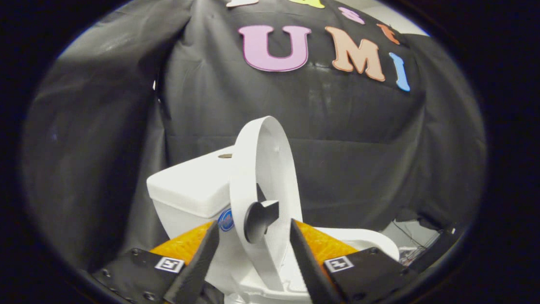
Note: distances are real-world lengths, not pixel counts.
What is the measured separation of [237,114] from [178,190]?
0.500m

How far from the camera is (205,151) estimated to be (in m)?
0.604

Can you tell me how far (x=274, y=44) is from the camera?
1.760 ft

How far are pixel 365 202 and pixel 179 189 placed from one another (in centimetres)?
90.6

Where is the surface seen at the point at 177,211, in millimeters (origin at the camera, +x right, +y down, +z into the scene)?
(-121, 88, 170)

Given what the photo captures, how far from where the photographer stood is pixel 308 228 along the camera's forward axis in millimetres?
116

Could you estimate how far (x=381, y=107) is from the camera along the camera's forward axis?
63.3cm

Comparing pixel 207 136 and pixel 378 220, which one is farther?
pixel 378 220

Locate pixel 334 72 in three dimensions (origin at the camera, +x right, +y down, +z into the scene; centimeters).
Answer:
(28.4, -40.0, 57.3)

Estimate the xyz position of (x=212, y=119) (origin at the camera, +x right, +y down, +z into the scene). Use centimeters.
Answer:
(-22.5, -15.0, 59.3)

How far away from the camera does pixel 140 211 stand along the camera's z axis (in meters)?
0.313

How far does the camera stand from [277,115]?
62.7cm

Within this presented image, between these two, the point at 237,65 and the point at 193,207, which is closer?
the point at 193,207

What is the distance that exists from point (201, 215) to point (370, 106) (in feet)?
2.678

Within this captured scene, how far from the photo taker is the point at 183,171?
21.3cm

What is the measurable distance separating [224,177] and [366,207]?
88.2 cm

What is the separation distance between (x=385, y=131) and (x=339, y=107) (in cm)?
32.8

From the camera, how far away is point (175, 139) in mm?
558

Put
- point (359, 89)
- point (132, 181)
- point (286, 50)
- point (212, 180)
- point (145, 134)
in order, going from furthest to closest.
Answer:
point (359, 89), point (286, 50), point (145, 134), point (132, 181), point (212, 180)

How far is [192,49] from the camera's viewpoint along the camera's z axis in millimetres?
510

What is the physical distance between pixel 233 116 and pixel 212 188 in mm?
493

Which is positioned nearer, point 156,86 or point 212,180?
point 212,180

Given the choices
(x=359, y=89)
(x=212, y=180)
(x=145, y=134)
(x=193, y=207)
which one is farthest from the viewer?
(x=359, y=89)
